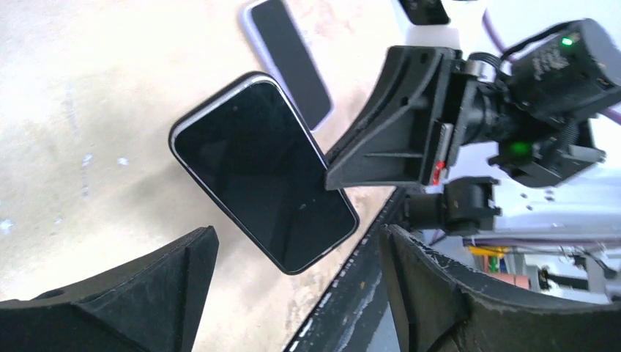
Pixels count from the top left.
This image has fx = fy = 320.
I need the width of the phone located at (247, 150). Approximately 7.3cm.
